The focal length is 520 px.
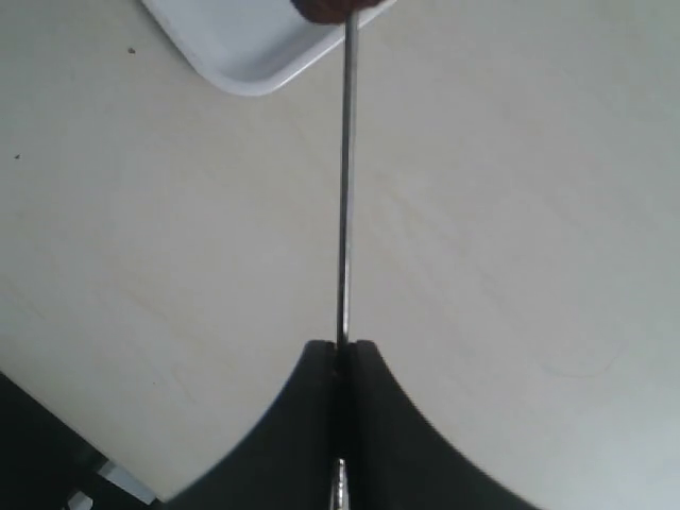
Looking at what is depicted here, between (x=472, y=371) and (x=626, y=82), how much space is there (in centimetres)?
17.7

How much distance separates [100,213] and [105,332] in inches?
2.41

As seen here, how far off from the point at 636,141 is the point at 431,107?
114 mm

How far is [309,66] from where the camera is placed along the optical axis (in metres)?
0.27

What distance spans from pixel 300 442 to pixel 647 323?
0.28 m

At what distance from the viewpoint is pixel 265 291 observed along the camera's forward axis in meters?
0.28

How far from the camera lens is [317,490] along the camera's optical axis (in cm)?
6.4

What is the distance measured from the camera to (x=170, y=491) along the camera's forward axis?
10.99 inches

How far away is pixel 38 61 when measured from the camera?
0.26 meters

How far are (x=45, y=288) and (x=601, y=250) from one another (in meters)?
0.29

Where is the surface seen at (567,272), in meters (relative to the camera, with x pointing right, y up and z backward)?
(0.125, -0.020, -0.288)

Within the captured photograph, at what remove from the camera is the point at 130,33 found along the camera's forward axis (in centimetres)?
26.4

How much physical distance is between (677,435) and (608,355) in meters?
0.06

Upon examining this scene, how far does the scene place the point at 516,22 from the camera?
279 millimetres

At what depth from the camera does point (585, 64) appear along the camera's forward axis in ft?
0.93

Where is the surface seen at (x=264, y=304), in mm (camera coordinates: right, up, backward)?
(-39, -36, -277)

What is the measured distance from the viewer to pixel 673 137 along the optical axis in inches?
11.36

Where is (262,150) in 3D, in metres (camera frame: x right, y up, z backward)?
(-0.039, 0.044, -0.273)
